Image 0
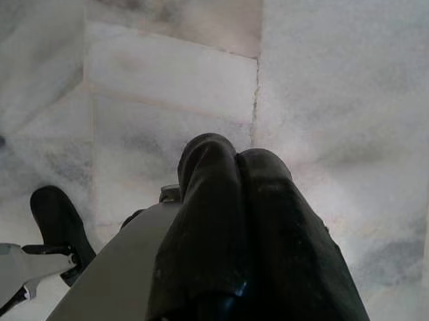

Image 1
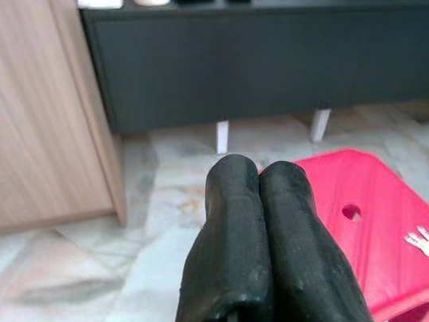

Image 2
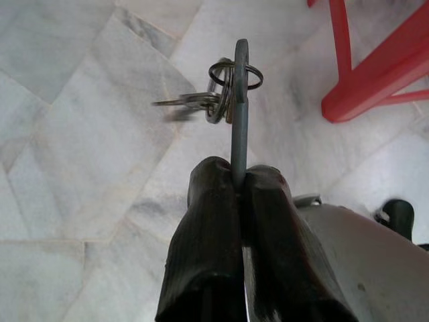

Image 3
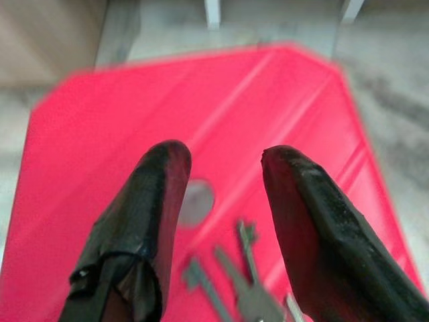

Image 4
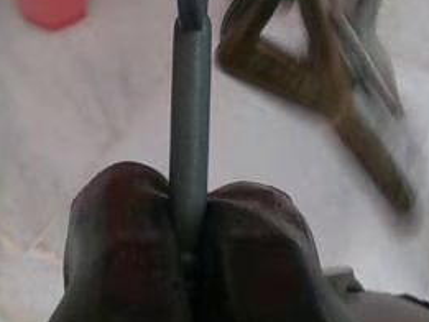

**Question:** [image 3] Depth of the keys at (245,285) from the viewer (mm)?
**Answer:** The depth of the keys at (245,285) is 154 millimetres.

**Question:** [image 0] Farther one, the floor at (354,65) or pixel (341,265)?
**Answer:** For the floor at (354,65) versus pixel (341,265), the deeper object is the floor at (354,65).

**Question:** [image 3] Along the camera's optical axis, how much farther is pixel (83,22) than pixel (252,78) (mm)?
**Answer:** Behind pixel (252,78), at a greater camera distance, sits pixel (83,22), by 551 millimetres.

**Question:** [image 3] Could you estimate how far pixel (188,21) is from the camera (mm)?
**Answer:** Pixel (188,21) is at a depth of 867 millimetres.

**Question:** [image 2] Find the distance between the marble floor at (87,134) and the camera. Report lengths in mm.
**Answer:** The estimated depth of the marble floor at (87,134) from the camera is 714 millimetres.

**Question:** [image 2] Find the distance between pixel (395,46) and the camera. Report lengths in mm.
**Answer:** Along the camera's viewing axis, pixel (395,46) is 386 millimetres out.

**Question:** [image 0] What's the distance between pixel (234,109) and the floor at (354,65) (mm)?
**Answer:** Between pixel (234,109) and the floor at (354,65), the distance is 224 millimetres.

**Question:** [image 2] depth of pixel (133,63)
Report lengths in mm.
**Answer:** From the lens, pixel (133,63) is about 705 millimetres away.

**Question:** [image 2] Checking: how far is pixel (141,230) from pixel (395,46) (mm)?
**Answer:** Pixel (395,46) lies at a distance from pixel (141,230) of about 630 millimetres.

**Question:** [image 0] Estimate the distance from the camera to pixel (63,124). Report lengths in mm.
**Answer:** In camera coordinates, pixel (63,124) has a depth of 630 millimetres.

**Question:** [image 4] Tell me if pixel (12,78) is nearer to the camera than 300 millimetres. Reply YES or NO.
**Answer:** NO.

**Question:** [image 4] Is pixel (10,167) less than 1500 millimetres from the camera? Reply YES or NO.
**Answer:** YES.

